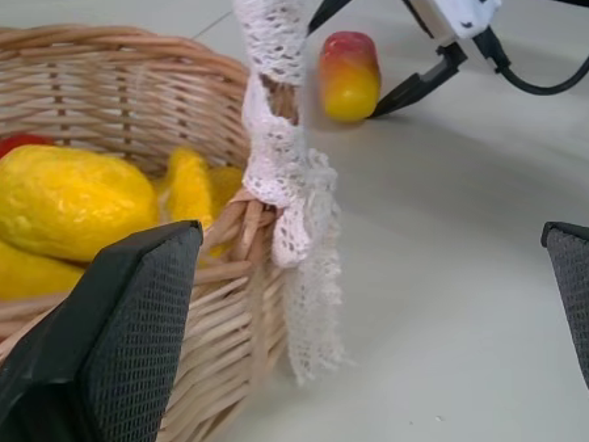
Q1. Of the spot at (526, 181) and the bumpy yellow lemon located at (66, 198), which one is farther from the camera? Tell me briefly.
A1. The spot at (526, 181), by depth.

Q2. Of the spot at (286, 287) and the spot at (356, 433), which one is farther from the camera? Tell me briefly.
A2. The spot at (356, 433), by depth.

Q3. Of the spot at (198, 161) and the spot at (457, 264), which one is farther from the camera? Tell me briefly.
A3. The spot at (457, 264), by depth.

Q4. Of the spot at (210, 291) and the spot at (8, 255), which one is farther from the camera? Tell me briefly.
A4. The spot at (8, 255), by depth.

